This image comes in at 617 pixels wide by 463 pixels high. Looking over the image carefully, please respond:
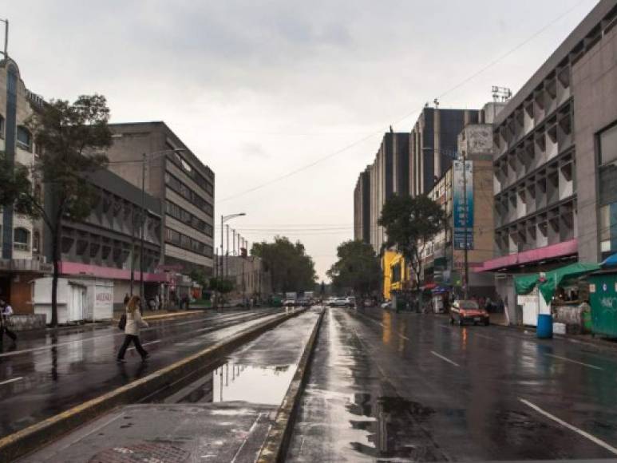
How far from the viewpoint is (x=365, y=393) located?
37.0 feet

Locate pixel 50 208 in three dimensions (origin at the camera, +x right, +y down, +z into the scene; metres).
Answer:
(-20.05, -1.77, 49.14)

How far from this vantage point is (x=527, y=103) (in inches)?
1991

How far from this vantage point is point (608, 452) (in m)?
7.09

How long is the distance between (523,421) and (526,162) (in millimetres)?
44844

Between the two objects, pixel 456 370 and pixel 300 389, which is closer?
pixel 300 389

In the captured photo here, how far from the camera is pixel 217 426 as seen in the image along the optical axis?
7543 mm

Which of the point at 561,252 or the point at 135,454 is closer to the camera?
the point at 135,454

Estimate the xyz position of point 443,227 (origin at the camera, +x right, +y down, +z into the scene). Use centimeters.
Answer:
(1604, -52, 7549)

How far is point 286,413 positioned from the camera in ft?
26.7

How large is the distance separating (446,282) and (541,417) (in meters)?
59.5

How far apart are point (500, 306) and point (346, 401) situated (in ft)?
176

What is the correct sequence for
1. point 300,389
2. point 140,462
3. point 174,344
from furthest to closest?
point 174,344 > point 300,389 > point 140,462

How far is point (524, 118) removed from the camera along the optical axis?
5137 cm

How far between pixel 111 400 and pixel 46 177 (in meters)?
29.0

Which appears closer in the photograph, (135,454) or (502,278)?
(135,454)

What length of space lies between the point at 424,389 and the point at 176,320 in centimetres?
3648

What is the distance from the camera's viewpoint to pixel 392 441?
7570mm

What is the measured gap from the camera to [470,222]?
5047 centimetres

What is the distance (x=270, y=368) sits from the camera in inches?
578

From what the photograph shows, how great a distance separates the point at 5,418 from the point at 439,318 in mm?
45245

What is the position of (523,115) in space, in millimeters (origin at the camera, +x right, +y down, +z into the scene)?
(17555, -9496, 51935)

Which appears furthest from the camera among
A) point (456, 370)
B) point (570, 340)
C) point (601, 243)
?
point (601, 243)
